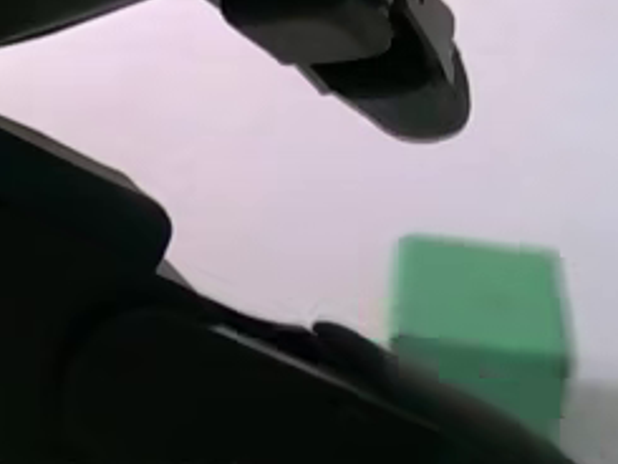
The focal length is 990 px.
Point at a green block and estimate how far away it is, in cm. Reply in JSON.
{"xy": [480, 308], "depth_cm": 25.8}
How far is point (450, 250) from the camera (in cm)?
27.4
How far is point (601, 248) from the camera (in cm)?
33.8
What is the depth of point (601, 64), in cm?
43.8
